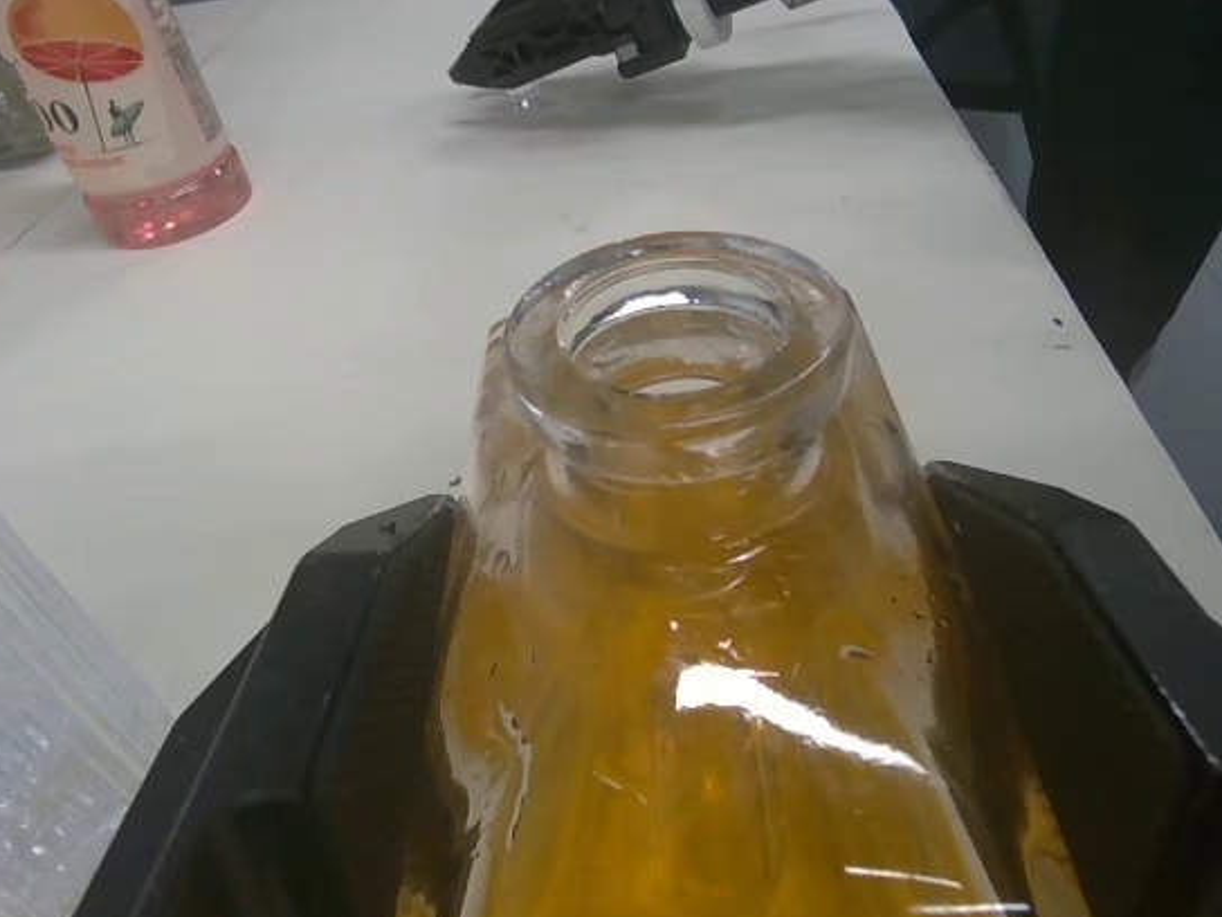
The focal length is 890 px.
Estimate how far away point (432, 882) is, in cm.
7.1
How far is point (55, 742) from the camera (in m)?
0.129
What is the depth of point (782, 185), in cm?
32.2
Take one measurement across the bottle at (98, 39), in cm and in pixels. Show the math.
Actual size ≈ 6.1 cm
Edges: (22, 84), (166, 1)
Size in pixels = √((166 - 22)² + (84 - 1)²) = 166 px
